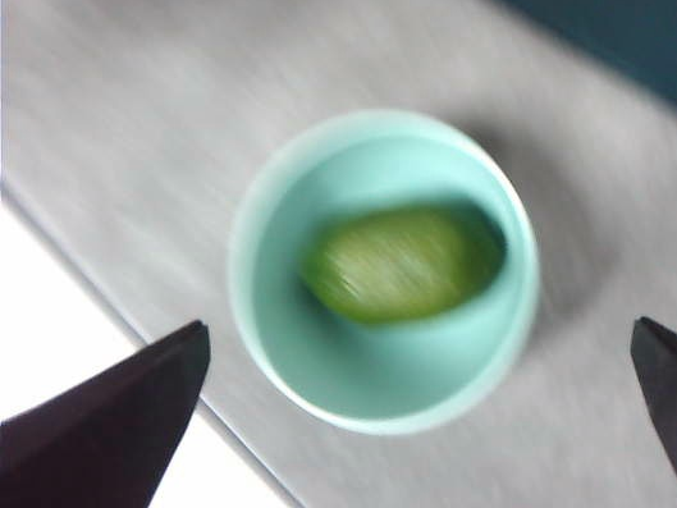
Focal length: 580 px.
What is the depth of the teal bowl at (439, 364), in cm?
22.8
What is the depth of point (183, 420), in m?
0.11
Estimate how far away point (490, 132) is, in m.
0.27
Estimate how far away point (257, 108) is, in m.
0.31
